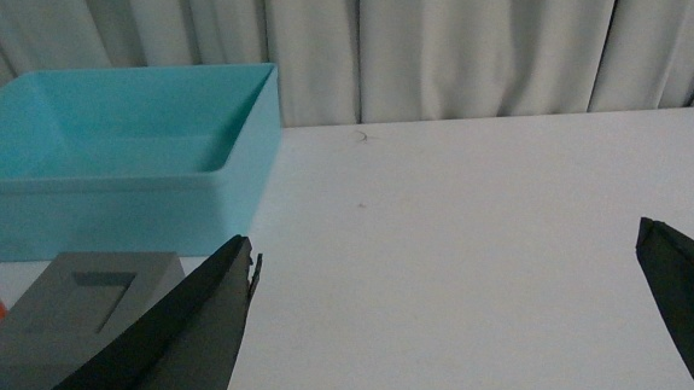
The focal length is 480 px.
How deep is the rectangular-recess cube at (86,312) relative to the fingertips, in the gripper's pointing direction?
13.7 centimeters.

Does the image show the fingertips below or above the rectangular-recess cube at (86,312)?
In the image, the fingertips are above the rectangular-recess cube at (86,312).

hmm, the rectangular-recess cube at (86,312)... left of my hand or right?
Easy: left.

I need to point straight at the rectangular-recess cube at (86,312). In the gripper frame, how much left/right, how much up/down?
Shift 20.8 centimeters to the left and 19.3 centimeters down.

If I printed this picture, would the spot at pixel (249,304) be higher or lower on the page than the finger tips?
In the picture, the spot at pixel (249,304) appears lower than the finger tips.

